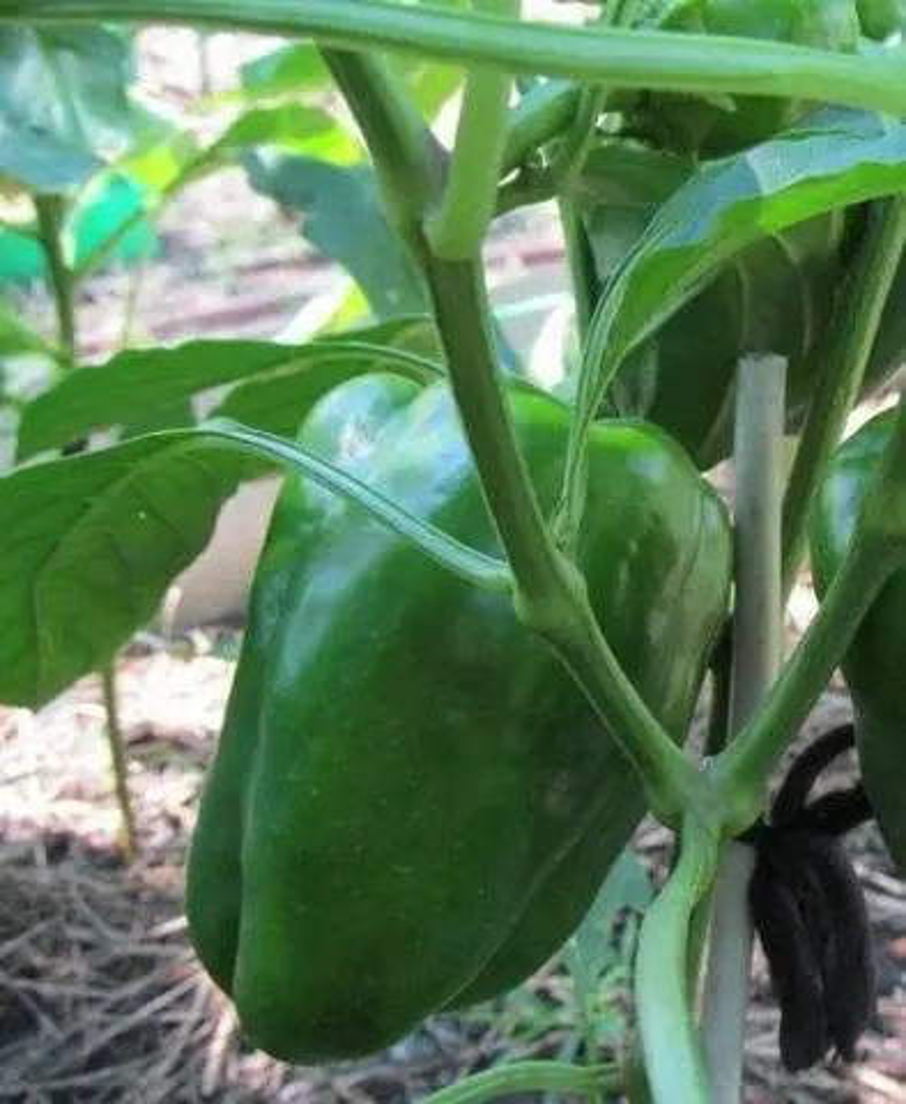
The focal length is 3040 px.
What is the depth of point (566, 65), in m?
0.369
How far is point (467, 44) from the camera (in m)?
0.366
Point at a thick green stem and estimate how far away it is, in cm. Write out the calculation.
Pixel: (534, 543)
Edges: (428, 267), (668, 815)
Size in pixels = √((668 − 428)² + (815 − 267)²) = 598 px
Actual size ≈ 8.8 cm
Distance = focal length × actual size / size in pixels = 3040 × 8.8 / 598 = 44.7 cm
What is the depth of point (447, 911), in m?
0.535
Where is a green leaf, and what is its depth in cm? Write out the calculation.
Pixel: (198, 376)
Edges: (24, 412), (424, 362)
Size in pixels = √((424 − 24)² + (412 − 362)²) = 403 px
Actual size ≈ 7.5 cm
Distance = focal length × actual size / size in pixels = 3040 × 7.5 / 403 = 56.6 cm
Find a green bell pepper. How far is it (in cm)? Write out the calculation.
Pixel: (435, 737)
Edges: (260, 1045), (610, 424)
Size in pixels = √((610 − 260)² + (1045 − 424)²) = 713 px
Actual size ≈ 12.5 cm
Distance = focal length × actual size / size in pixels = 3040 × 12.5 / 713 = 53.3 cm
